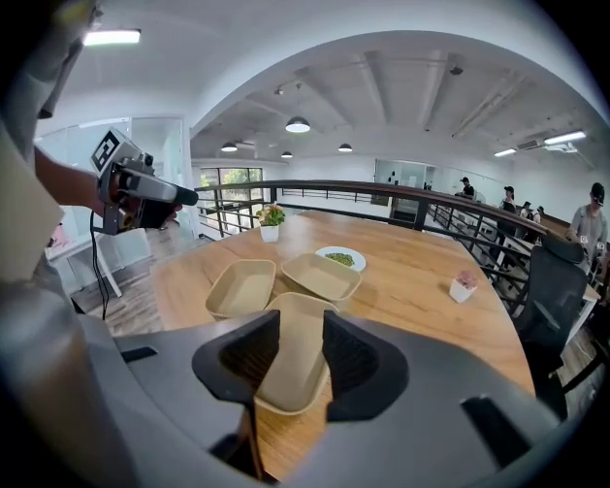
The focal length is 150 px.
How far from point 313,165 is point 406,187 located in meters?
6.24

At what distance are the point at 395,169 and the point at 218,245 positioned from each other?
21.721 ft

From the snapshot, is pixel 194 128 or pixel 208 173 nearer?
pixel 194 128

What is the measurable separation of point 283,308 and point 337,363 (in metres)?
0.18

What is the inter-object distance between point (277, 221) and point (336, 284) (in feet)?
1.04

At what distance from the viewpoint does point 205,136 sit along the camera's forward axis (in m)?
3.47

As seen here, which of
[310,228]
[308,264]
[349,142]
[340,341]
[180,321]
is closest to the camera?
[340,341]

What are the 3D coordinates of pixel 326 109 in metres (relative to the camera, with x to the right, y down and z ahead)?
(0.651, -4.110, 3.444)

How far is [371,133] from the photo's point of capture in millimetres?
4322

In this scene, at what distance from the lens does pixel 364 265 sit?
406mm

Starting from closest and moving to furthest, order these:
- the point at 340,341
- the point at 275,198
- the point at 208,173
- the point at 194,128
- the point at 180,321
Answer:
the point at 340,341 → the point at 180,321 → the point at 275,198 → the point at 194,128 → the point at 208,173

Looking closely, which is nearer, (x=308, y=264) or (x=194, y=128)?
(x=308, y=264)

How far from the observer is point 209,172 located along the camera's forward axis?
4424 millimetres

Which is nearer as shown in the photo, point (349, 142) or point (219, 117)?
point (219, 117)

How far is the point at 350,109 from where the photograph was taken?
11.214 feet

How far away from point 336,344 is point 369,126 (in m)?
6.42

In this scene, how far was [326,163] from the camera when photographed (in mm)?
5899

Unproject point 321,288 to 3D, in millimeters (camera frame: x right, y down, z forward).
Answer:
(38, 104, 330)

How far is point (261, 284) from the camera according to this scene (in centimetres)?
32.9

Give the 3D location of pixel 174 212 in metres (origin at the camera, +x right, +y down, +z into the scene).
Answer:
(-0.230, -0.053, 0.203)

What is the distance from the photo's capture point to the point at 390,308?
0.27 metres

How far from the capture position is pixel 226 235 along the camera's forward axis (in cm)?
242.6

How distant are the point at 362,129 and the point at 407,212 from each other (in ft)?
11.94
